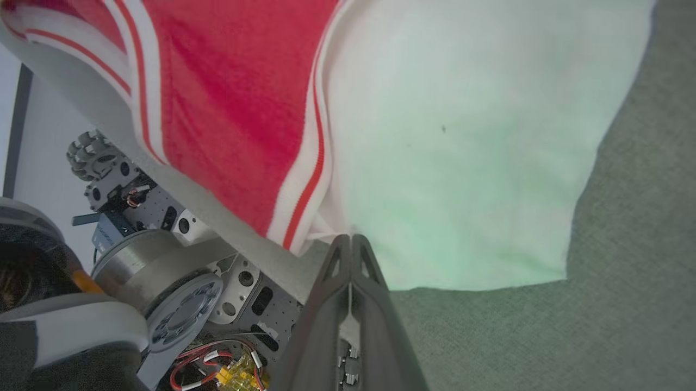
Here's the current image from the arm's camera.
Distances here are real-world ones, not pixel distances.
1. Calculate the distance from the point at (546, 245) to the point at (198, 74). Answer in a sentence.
The distance separating the point at (546, 245) and the point at (198, 74) is roughly 17.0 centimetres.
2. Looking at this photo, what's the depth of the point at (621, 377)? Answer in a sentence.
The scene depth at the point at (621, 377) is 10.3 centimetres.
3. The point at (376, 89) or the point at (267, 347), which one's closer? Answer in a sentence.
Of the point at (267, 347) and the point at (376, 89), nearest the camera position is the point at (376, 89).
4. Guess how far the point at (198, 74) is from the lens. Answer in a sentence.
The range from the camera to the point at (198, 74) is 12.7 centimetres.
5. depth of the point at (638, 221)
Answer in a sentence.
The point at (638, 221) has a depth from the camera of 9.5 centimetres.
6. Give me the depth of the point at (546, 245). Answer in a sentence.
The distance between the lens and the point at (546, 245) is 10.2 centimetres.
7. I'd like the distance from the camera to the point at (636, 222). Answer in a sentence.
From where the picture was taken, the point at (636, 222) is about 9.5 centimetres away.
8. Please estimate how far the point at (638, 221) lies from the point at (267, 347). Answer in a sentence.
The distance of the point at (638, 221) from the point at (267, 347) is about 41.7 centimetres.
